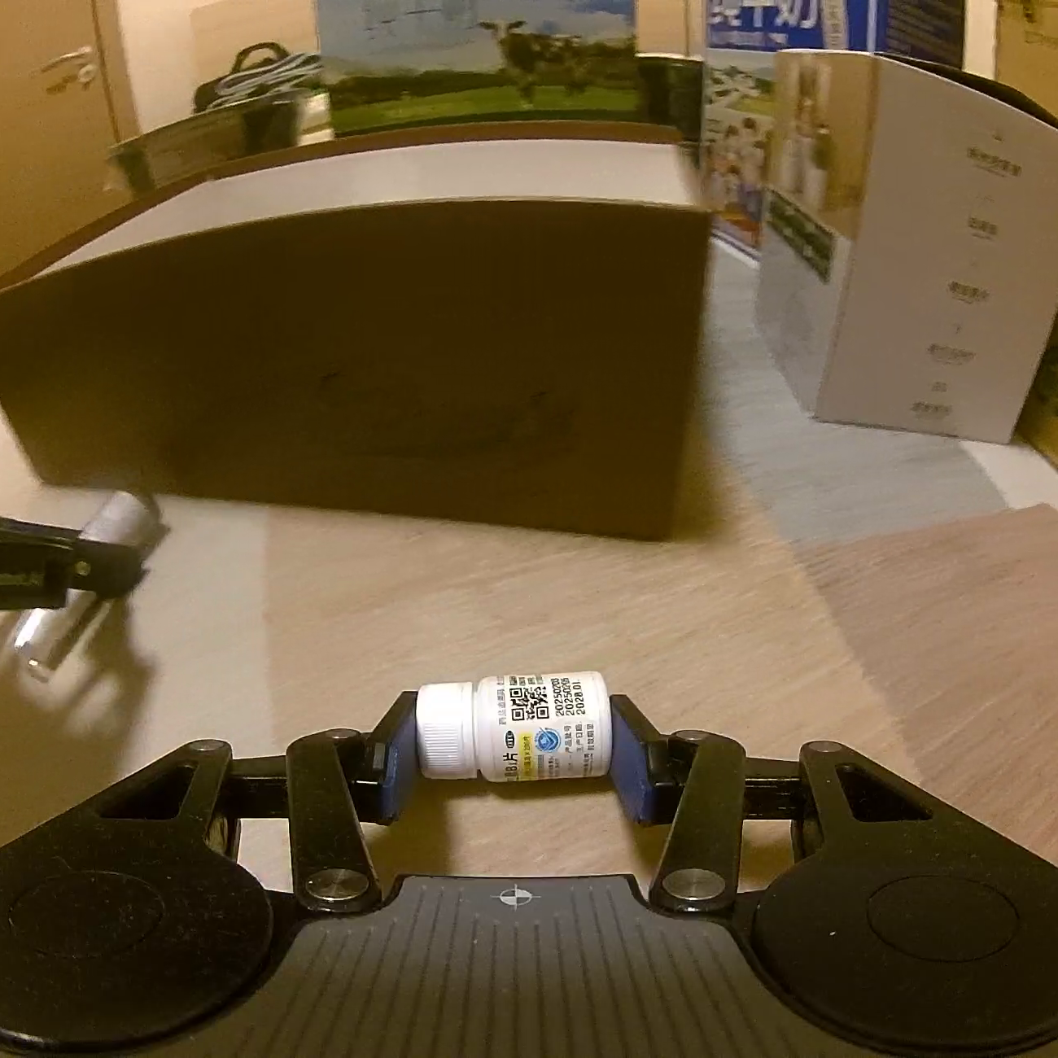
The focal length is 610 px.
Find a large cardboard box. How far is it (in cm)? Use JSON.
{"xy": [924, 203], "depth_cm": 17.8}
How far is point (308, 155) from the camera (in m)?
0.338
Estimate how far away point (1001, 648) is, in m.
0.169
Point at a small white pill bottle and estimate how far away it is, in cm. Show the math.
Position in the image: (509, 729)
Opposite edges: (510, 676), (517, 781)
Size in pixels = sqrt((517 - 510)^2 + (781 - 676)^2) = 105 px
Physical size ≈ 2.3 cm
Depth = focal length * physical size / size in pixels = 610 * 2.3 / 105 = 13.4 cm
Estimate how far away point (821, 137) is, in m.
0.202
